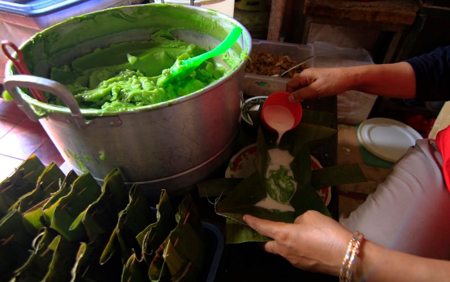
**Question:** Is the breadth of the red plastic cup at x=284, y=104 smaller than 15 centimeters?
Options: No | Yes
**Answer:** Yes

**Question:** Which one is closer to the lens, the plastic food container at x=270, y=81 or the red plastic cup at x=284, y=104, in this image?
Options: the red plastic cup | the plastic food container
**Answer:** the red plastic cup

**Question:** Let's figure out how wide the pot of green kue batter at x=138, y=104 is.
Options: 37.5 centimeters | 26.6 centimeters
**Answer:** 37.5 centimeters

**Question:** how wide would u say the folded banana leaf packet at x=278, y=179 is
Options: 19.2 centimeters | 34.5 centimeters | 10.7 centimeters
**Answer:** 19.2 centimeters

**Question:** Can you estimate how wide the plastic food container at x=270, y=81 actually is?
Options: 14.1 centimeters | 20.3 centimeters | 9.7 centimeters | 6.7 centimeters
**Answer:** 20.3 centimeters

